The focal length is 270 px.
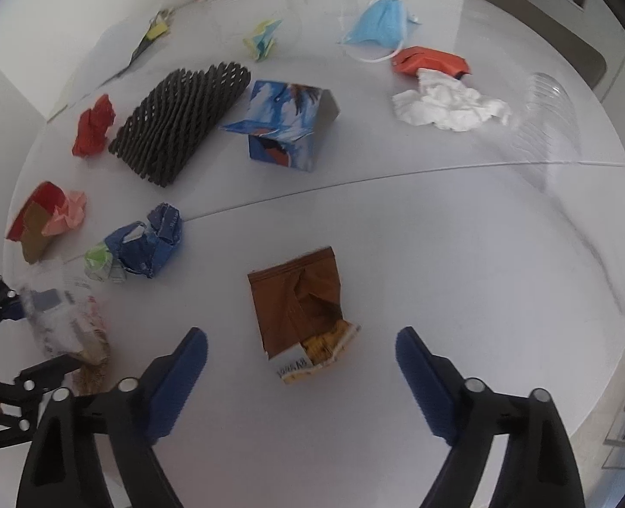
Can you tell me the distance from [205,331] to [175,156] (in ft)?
0.432

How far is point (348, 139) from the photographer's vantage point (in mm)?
178

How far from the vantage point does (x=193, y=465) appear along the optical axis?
11.5 centimetres

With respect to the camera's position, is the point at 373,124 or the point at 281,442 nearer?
the point at 281,442

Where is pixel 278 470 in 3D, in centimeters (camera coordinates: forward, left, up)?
(11.3, 1.8, -12.3)

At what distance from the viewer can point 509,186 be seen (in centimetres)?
15.4

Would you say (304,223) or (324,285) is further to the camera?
(304,223)

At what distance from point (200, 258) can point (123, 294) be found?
7.2 cm

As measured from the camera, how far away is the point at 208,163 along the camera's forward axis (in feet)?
0.605

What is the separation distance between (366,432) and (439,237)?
0.120 m

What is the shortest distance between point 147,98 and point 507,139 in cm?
34.3

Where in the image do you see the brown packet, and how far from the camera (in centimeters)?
(296,303), 12.7 centimeters

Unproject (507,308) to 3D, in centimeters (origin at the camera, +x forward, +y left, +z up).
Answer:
(12.9, -12.0, -3.3)

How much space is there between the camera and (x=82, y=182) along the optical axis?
0.680ft

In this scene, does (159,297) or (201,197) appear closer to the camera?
(159,297)

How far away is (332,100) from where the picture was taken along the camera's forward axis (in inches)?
6.42

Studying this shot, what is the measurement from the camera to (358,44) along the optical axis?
22.6cm

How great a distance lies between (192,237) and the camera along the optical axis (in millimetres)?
164
